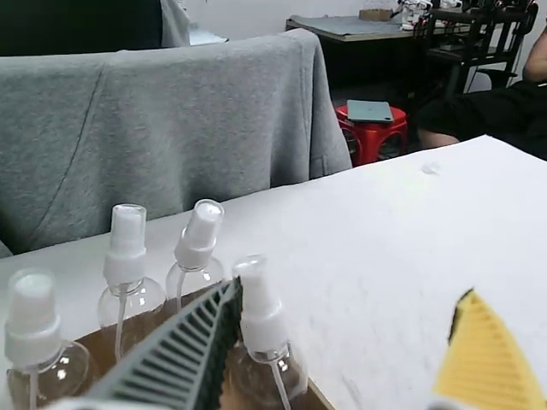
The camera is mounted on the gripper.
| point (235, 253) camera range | 46.5 cm. |
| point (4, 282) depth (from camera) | 44.3 cm. |
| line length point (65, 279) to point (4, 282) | 7.2 cm. |
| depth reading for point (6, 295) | 42.6 cm. |
